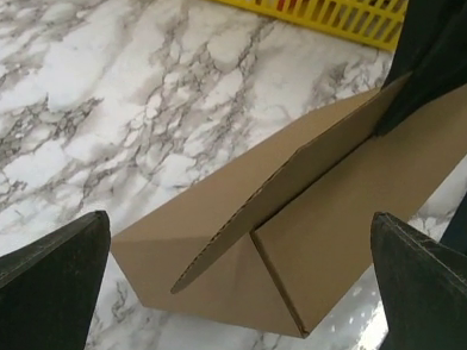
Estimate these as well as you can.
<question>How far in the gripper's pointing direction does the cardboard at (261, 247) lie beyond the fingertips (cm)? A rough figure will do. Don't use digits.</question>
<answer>Three centimetres.</answer>
